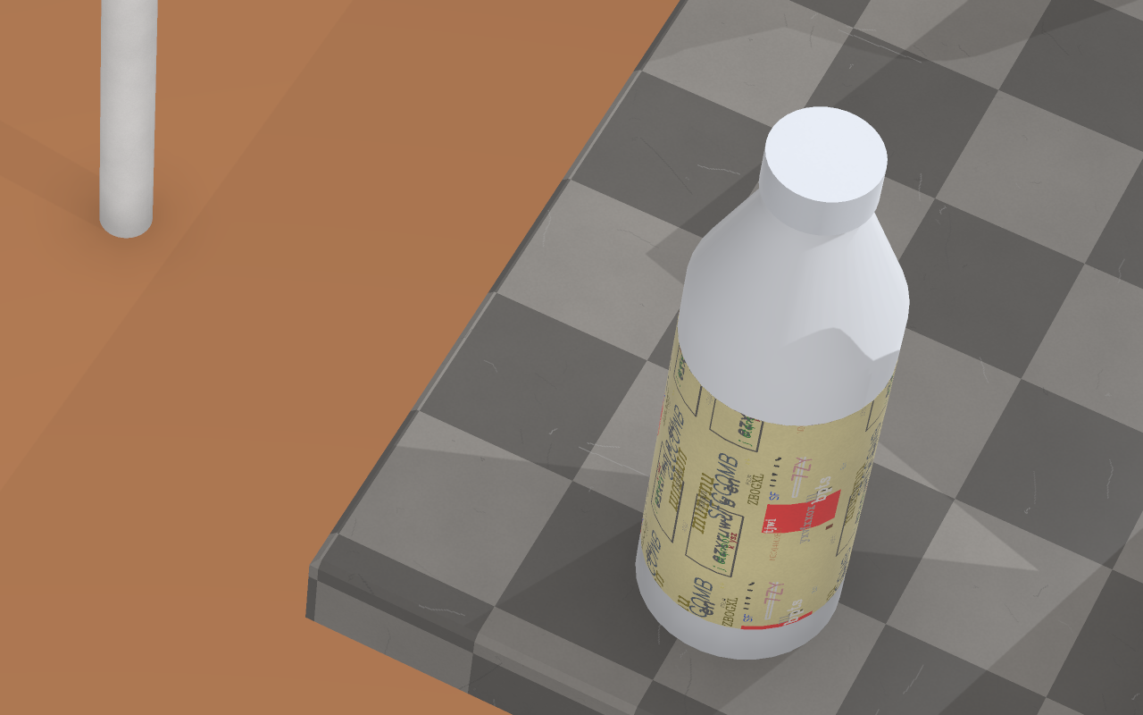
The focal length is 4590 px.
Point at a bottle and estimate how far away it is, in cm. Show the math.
Pixel: (775, 398)
Opposite edges: (670, 362), (887, 402)
Size in the image = √((887 − 670)² + (402 − 362)²) = 221 px
Actual size ≈ 5.6 cm
Depth = focal length × actual size ÷ size in the image = 4590 × 5.6 ÷ 221 = 116.3 cm
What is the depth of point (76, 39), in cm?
248.8
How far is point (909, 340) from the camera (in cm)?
131.5
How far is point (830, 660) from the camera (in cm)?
124.7
